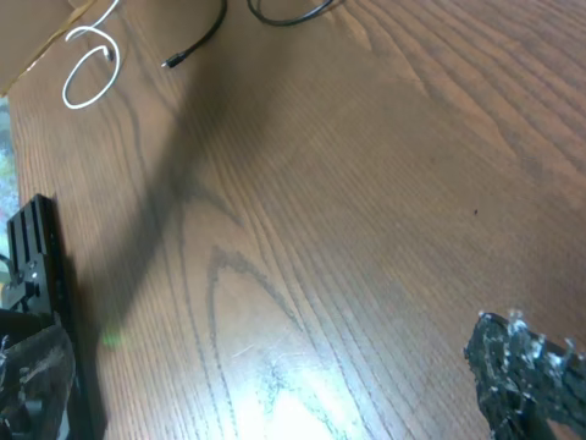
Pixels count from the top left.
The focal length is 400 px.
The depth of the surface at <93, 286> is 39 centimeters.
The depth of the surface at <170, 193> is 40 centimeters.
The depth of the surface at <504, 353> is 8 centimeters.
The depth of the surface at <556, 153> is 26 centimeters.
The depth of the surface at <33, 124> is 58 centimeters.
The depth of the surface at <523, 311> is 24 centimeters.
